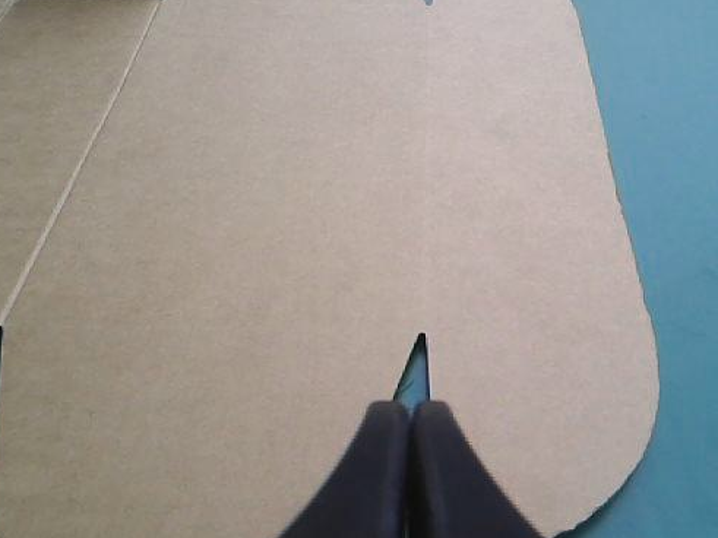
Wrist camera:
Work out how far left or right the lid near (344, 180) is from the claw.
Left 3.2 cm
